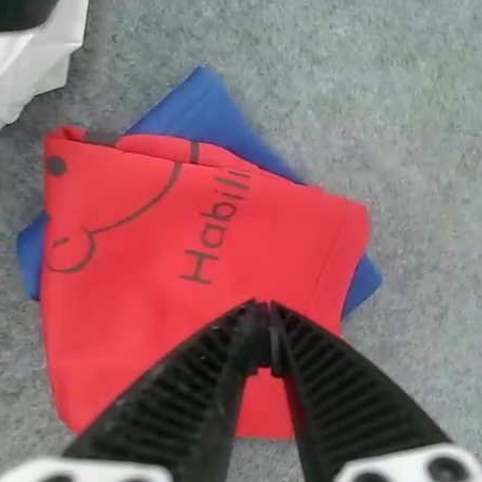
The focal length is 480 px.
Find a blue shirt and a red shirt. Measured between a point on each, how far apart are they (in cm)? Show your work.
Blue shirt: pixel (213, 102), depth ~ 25.7 cm
Red shirt: pixel (176, 268), depth ~ 24.7 cm
Gap in the image plane ~ 8.9 cm
Depth gap = 25.7 - 24.7 = 1.0 cm
Total distance = sqrt(gap in the image plane**2 + depth gap**2) = sqrt(8.9**2 + 1.0**2) = 9.0 cm
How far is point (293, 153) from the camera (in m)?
0.31
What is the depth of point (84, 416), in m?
0.24
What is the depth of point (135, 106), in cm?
26.1
